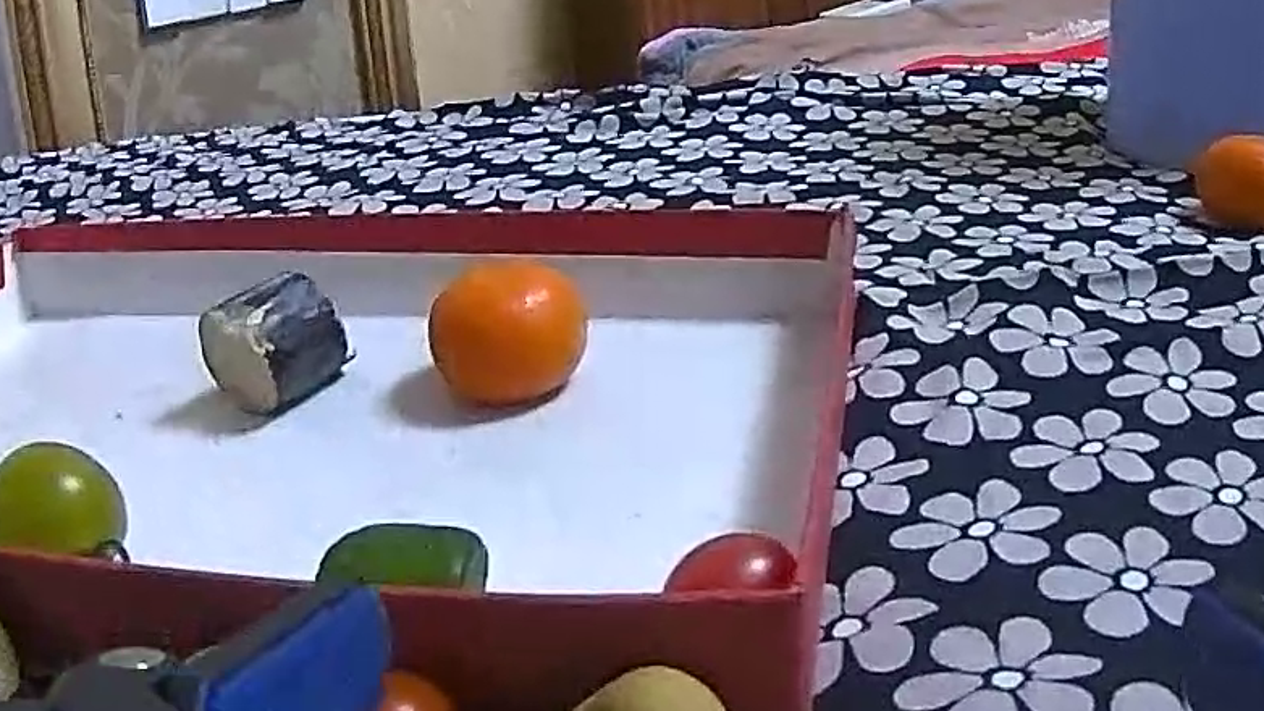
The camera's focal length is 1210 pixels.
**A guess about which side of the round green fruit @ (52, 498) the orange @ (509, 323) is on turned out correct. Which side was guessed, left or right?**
Right.

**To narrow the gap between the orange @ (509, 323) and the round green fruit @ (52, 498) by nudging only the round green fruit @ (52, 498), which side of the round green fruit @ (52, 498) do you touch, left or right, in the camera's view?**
Left.

